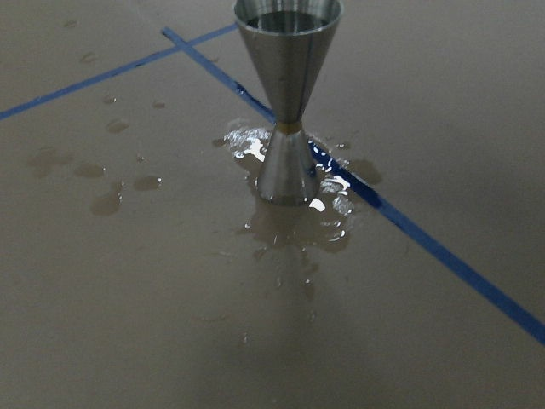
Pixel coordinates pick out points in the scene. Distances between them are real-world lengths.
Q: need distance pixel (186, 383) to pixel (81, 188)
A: Approximately 15.0 centimetres.
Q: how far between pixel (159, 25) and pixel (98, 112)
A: They're about 13.3 centimetres apart.
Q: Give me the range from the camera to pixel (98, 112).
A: 31.1 centimetres.
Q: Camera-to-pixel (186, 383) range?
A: About 19.1 centimetres.
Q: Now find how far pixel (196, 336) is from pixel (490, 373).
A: ~14.5 centimetres
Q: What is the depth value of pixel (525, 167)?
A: Depth: 26.7 centimetres.
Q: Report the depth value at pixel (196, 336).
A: 20.4 centimetres, roughly.
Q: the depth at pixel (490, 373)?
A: Around 18.9 centimetres.
